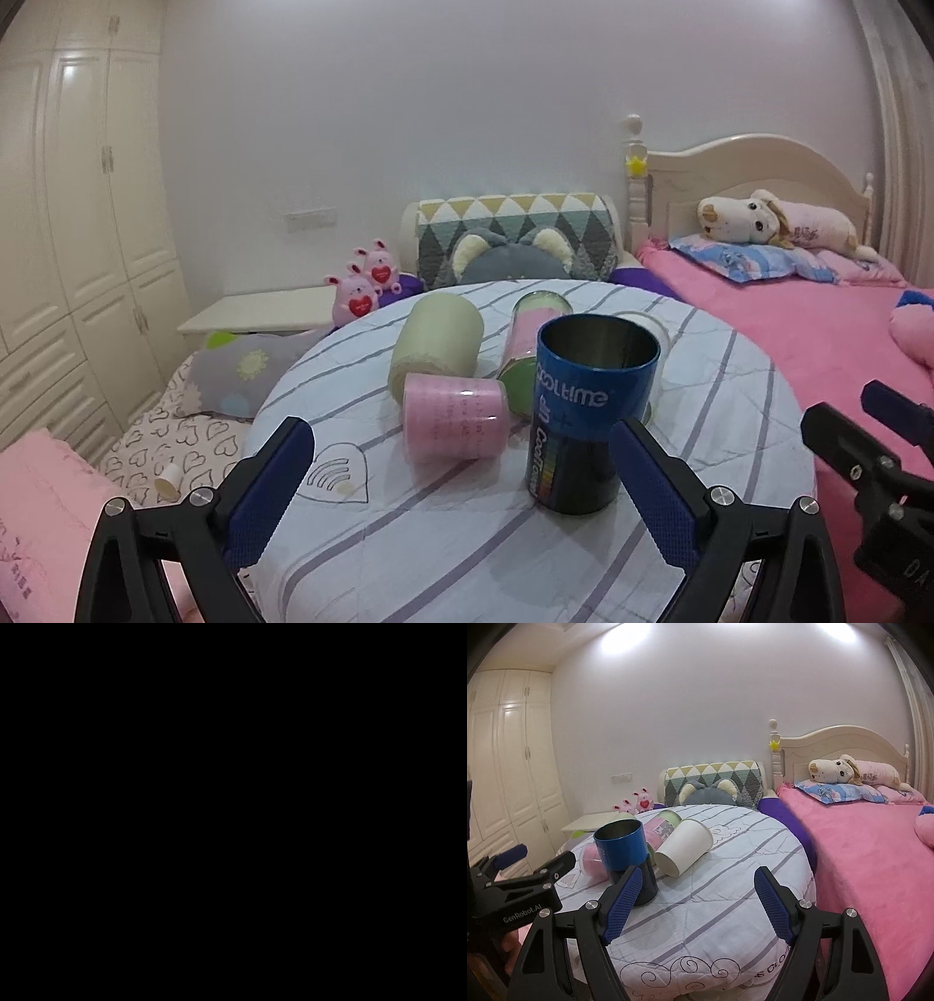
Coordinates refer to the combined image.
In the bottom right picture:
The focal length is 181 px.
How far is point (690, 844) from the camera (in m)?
0.277
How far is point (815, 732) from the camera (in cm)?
99.2
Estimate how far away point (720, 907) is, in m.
0.201
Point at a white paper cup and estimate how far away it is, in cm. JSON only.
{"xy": [684, 850], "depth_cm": 26.9}
